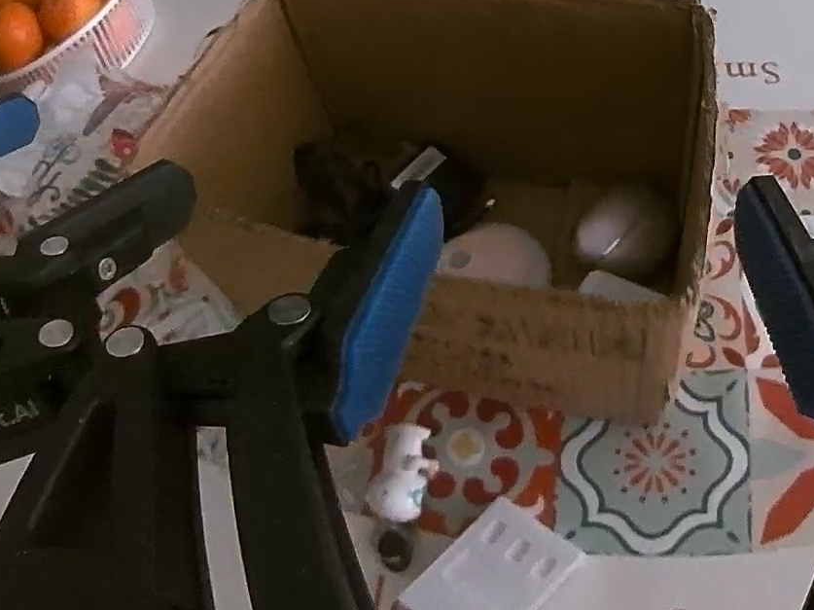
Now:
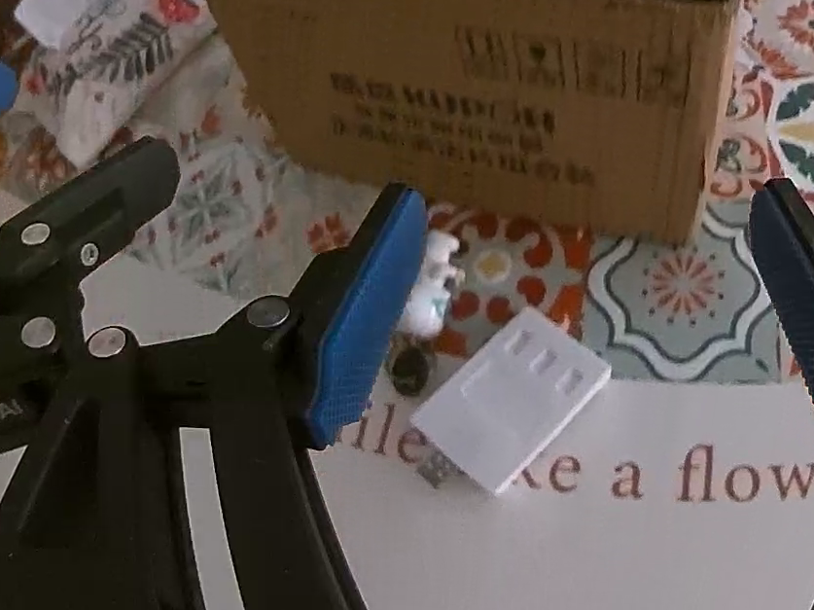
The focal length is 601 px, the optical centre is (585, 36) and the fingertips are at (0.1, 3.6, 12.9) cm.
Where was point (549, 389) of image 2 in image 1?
[526, 575]
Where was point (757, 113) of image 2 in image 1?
[731, 270]
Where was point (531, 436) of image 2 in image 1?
out of view
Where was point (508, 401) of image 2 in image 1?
[488, 584]
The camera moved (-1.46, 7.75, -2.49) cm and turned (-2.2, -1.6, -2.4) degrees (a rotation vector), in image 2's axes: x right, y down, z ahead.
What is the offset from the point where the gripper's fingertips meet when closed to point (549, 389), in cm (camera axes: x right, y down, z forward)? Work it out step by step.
In image 1: (526, 575)
Lens distortion: too large to triangulate
Depth ≈ 21.1 cm
Right of the camera ≈ -1.4 cm
Down from the camera ≈ 14.2 cm
From the fingertips = (right, down, depth) - fingertips = (-1.4, 14.2, 21.1) - (0.1, 3.6, 12.9) = (-1.5, 10.6, 8.2) cm
Between the fingers? no
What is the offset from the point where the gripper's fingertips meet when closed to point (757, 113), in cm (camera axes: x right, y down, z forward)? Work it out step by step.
In image 1: (731, 270)
Lens distortion: too large to triangulate
Depth ≈ 34.0 cm
Right of the camera ≈ 10.0 cm
Down from the camera ≈ 4.5 cm
From the fingertips = (right, down, depth) - fingertips = (10.0, 4.5, 34.0) - (0.1, 3.6, 12.9) = (9.9, 0.9, 21.1) cm
Between the fingers? no
